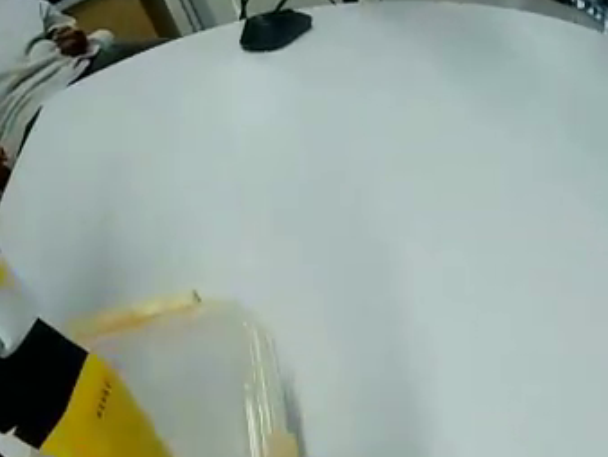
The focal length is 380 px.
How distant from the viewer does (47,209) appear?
12.22 inches

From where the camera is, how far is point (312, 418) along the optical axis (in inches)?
7.00

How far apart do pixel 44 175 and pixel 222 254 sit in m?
0.263

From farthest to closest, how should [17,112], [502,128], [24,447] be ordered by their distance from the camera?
[17,112], [502,128], [24,447]

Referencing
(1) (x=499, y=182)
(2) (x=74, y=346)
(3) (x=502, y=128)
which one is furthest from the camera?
(3) (x=502, y=128)

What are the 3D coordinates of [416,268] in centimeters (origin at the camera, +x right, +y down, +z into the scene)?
(6.9, 2.2, 22.6)

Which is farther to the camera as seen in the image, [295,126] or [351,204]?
[295,126]

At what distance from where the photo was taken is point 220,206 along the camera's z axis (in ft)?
0.895

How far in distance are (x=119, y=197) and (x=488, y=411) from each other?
31.3 centimetres

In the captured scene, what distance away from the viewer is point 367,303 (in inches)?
8.48

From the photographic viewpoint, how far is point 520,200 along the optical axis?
0.832 ft

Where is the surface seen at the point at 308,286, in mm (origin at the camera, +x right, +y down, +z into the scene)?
(3, 35, 225)

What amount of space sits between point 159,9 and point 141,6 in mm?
165

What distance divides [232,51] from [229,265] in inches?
12.54

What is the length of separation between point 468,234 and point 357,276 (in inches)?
3.32

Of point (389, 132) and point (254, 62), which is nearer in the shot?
point (389, 132)

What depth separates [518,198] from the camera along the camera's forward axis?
0.255 meters

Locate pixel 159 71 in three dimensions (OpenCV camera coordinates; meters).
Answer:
(-0.170, -0.214, 0.440)

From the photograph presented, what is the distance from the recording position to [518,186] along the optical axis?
26.2 centimetres

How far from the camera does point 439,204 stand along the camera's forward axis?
0.838 feet

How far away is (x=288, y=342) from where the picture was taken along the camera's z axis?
0.205m

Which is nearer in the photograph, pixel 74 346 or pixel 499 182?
pixel 74 346

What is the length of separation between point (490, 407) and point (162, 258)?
22.8 centimetres
